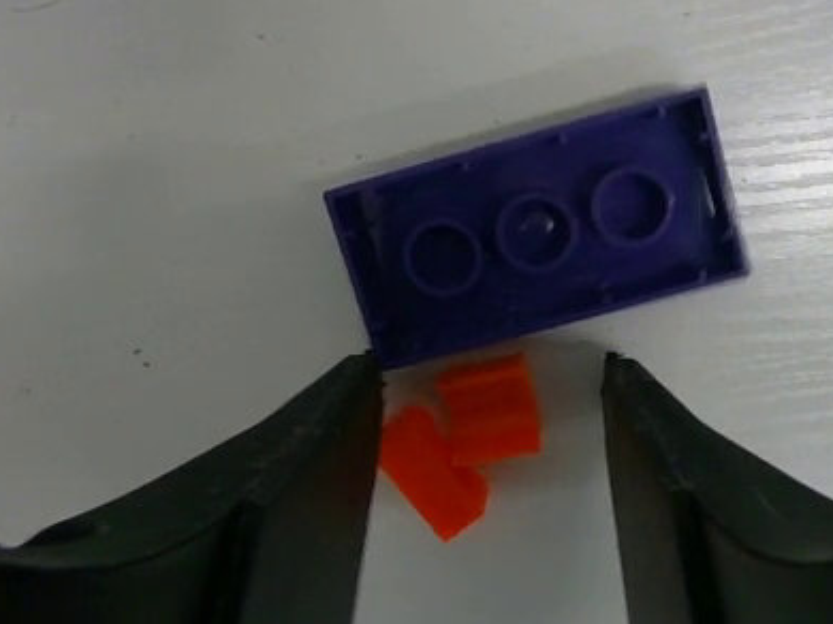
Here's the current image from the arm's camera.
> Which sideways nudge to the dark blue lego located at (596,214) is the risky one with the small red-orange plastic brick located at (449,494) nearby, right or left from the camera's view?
left
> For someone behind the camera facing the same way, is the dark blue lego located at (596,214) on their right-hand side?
yes
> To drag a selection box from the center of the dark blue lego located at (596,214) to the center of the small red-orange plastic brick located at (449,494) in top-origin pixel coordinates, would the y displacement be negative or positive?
positive
